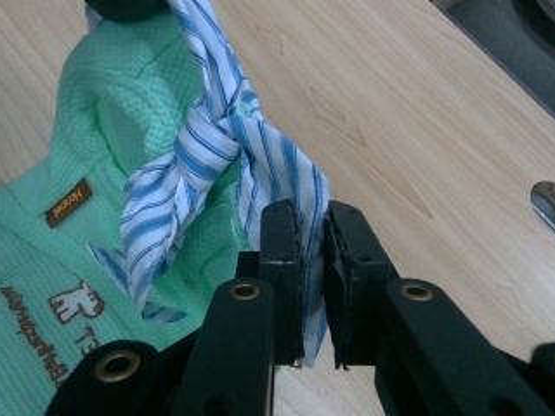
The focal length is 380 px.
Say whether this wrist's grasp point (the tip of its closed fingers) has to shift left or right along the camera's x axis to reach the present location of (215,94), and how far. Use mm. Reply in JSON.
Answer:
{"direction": "left", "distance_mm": 25}

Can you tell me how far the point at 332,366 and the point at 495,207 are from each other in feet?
0.581

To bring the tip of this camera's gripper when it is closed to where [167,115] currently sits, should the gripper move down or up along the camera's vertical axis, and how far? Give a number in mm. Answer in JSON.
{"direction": "up", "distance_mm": 37}

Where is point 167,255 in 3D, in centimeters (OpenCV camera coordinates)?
(-2.9, 1.3, 10.0)

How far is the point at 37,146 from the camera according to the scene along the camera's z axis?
0.731 ft

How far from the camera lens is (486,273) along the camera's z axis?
0.259m

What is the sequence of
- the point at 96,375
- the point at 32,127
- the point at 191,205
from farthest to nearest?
the point at 32,127 > the point at 191,205 > the point at 96,375

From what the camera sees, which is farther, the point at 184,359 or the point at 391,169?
the point at 391,169

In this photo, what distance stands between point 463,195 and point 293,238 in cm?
24.5

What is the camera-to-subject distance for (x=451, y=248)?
0.853 feet

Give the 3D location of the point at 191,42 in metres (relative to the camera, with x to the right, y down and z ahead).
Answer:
(-0.022, -0.042, 0.096)

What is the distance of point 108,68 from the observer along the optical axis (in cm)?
12.3

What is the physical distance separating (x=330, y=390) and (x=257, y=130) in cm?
16.8

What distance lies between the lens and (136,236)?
97mm

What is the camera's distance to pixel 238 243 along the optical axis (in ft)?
0.327

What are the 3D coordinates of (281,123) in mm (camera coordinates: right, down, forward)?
(3, -60, 270)

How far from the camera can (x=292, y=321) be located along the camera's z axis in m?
0.076

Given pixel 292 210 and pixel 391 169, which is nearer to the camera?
pixel 292 210

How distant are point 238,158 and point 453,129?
0.866ft

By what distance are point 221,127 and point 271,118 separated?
0.584 feet

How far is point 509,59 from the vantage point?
1.203m

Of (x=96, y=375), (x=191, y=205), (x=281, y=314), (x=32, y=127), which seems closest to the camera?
(x=96, y=375)

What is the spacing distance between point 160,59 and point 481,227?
0.249 meters

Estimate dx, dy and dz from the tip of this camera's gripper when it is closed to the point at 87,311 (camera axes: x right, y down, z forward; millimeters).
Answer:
(-104, 46, 76)

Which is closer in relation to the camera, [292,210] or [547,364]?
[547,364]

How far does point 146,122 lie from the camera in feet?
0.397

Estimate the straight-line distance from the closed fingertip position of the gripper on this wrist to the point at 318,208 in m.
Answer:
0.024
